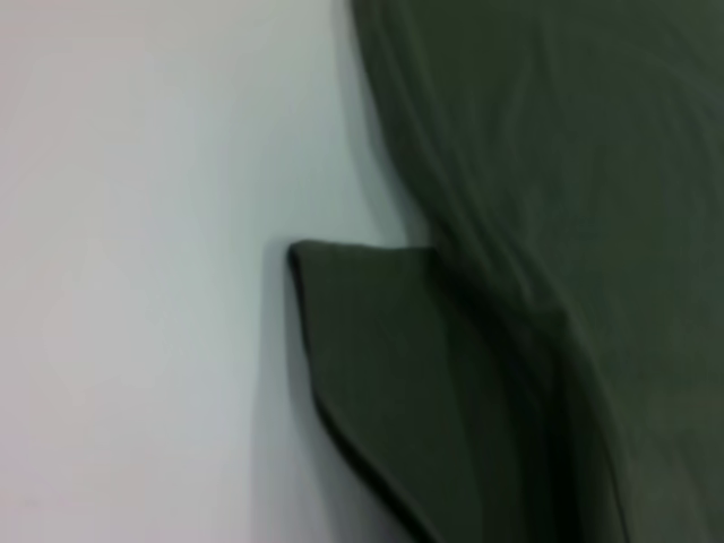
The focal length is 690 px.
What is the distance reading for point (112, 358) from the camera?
0.592ft

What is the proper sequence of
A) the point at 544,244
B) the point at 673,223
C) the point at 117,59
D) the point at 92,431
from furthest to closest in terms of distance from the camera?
the point at 673,223 → the point at 544,244 → the point at 117,59 → the point at 92,431

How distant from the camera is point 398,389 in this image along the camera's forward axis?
224 millimetres

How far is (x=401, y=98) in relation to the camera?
0.287m

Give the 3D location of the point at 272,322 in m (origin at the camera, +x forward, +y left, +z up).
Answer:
(0.210, 0.025, -0.015)

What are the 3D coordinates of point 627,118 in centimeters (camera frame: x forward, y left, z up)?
(38.2, -15.0, 8.6)

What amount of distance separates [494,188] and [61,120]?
16.9 cm

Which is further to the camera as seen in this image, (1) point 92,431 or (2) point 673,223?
(2) point 673,223

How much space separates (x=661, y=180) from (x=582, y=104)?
5.9cm

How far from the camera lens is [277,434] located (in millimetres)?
195

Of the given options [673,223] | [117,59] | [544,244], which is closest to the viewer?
[117,59]

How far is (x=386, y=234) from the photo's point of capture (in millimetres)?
252

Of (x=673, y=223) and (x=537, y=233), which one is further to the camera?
(x=673, y=223)

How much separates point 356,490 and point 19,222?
119 millimetres

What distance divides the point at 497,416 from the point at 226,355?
100 mm

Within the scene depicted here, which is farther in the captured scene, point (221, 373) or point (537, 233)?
point (537, 233)

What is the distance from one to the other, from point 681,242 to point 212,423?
0.883ft

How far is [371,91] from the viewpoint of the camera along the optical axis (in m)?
0.282

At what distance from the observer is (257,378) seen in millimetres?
199

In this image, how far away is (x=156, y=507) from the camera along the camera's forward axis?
17.0cm

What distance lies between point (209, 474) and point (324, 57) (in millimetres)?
170

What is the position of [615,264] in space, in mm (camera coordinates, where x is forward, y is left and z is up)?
(315, -119, 5)

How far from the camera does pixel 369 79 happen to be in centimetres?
28.4
